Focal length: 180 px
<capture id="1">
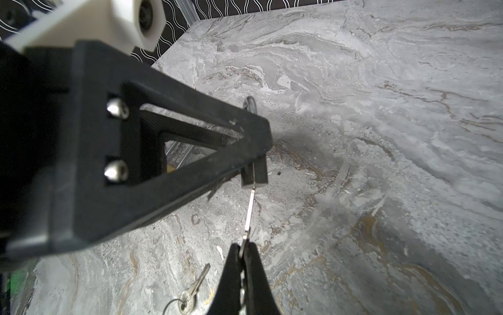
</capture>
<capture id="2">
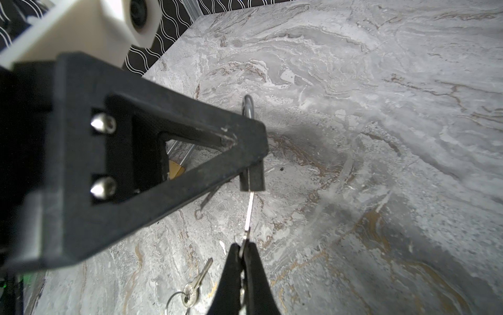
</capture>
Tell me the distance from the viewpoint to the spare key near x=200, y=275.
about 18.1 centimeters
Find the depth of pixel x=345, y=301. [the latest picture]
about 13.2 centimeters
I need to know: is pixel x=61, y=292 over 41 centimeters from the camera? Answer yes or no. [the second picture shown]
no
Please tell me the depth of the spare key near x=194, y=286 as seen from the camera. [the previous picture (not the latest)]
about 17.7 centimeters
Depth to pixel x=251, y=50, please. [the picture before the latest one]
about 37.4 centimeters
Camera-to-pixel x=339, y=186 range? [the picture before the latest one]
about 17.6 centimeters
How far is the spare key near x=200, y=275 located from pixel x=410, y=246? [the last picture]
about 18.5 centimeters
